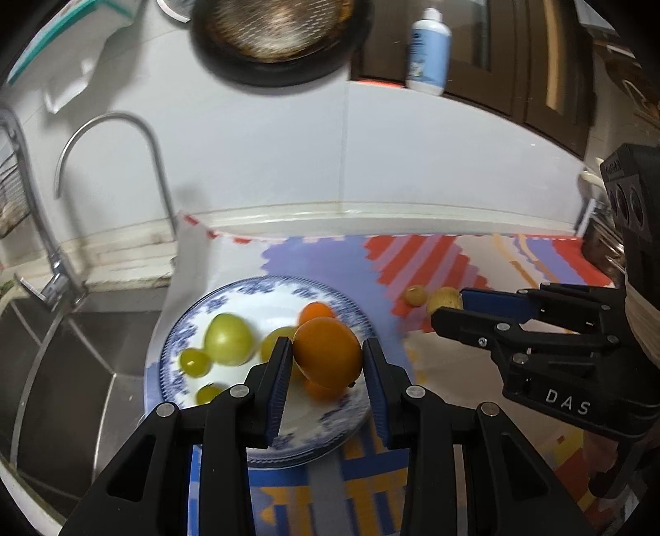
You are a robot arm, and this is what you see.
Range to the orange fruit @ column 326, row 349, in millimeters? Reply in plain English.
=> The distance between the lens and the orange fruit @ column 326, row 349 is 114 mm.
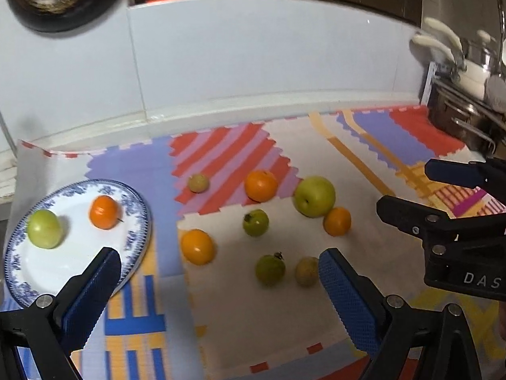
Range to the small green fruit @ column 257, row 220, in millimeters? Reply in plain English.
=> The distance between the lens and the small green fruit @ column 257, row 220 is 257 mm.
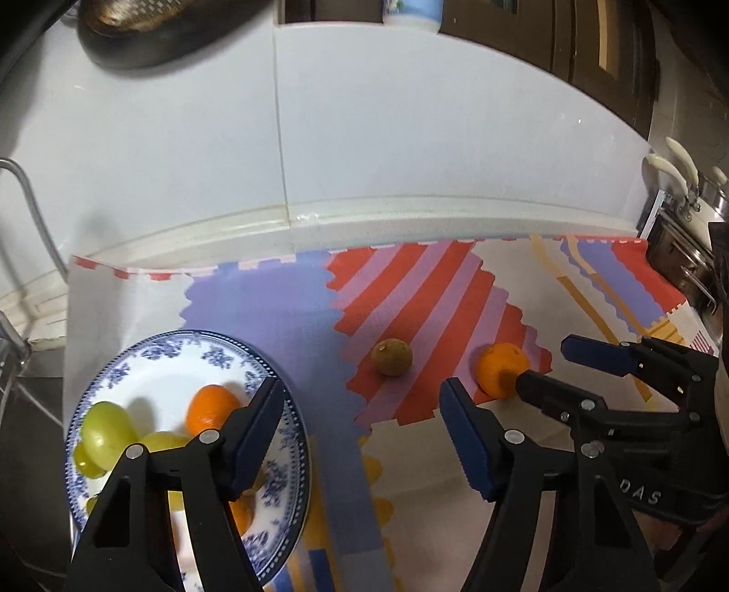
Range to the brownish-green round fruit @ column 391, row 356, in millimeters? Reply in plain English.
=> The distance between the lens and the brownish-green round fruit @ column 391, row 356 is 190 mm.
